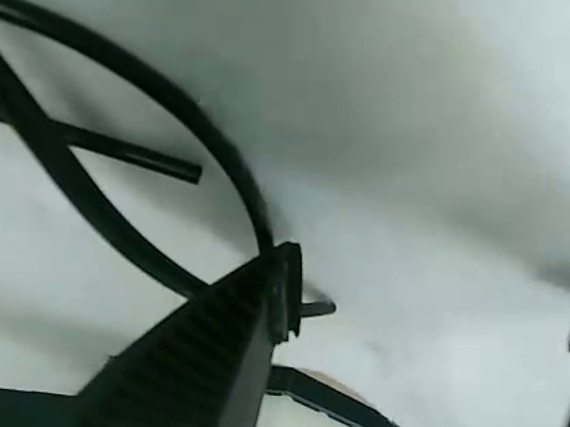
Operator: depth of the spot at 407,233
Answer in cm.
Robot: 12.1 centimeters
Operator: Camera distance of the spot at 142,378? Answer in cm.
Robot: 9.4 centimeters
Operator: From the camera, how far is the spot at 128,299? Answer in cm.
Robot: 17.8 centimeters
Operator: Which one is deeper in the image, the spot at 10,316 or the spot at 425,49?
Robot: The spot at 10,316
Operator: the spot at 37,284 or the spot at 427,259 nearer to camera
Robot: The spot at 427,259
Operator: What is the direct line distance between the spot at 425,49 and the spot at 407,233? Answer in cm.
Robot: 4.5 centimeters
